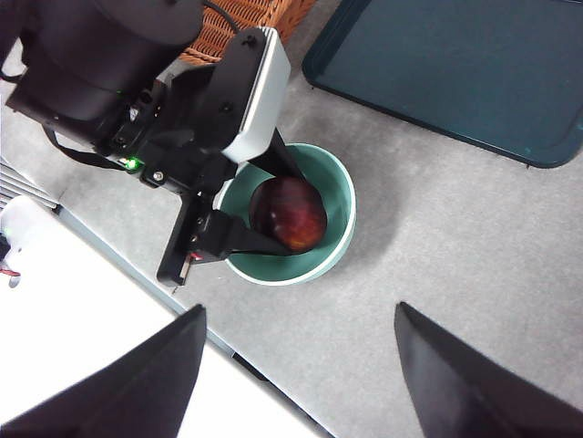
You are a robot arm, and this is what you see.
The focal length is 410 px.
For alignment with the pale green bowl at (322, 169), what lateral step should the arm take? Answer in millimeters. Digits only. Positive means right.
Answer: +19
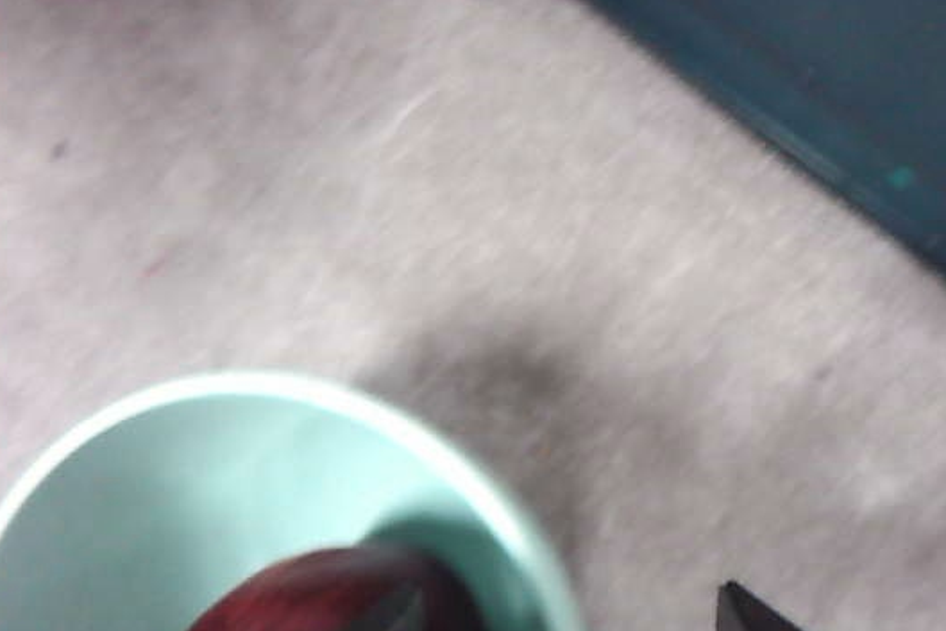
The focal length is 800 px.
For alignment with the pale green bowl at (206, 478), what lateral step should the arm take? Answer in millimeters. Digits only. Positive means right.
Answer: -71
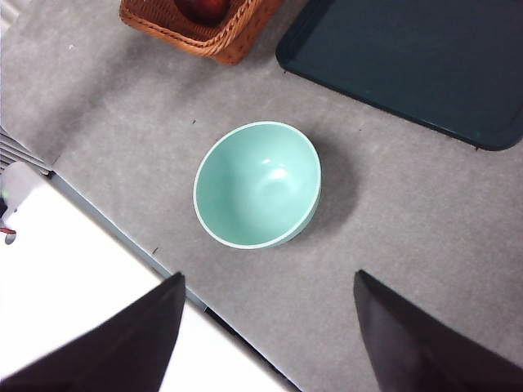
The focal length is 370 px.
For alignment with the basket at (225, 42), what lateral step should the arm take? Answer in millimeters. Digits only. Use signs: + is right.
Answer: -44
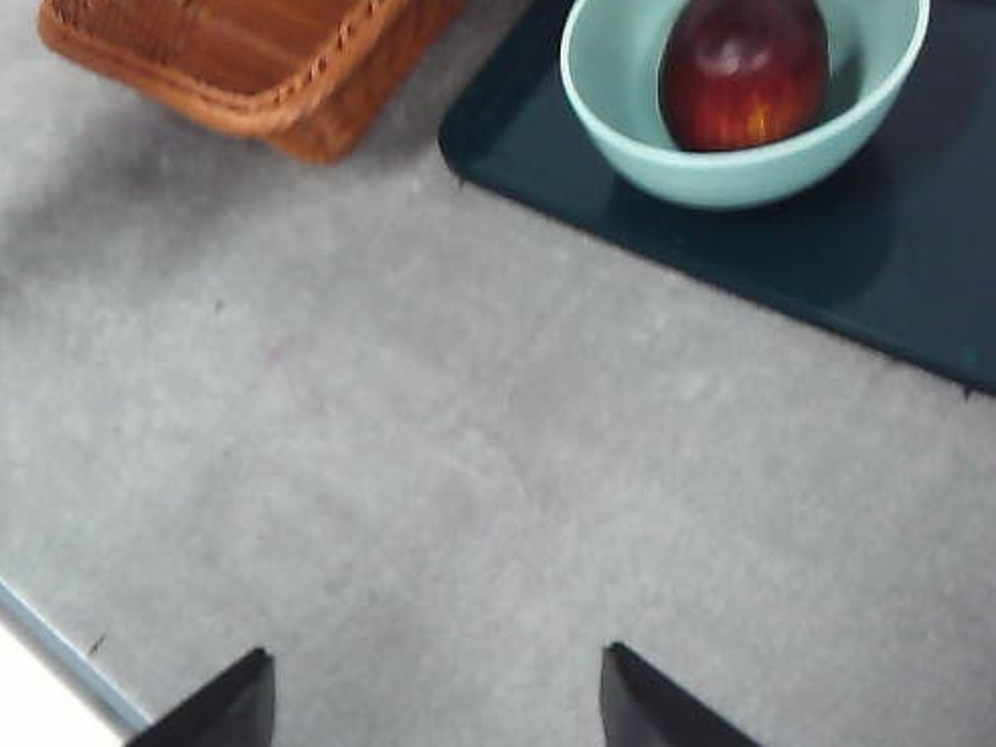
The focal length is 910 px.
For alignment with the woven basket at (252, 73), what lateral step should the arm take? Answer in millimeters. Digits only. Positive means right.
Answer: -91
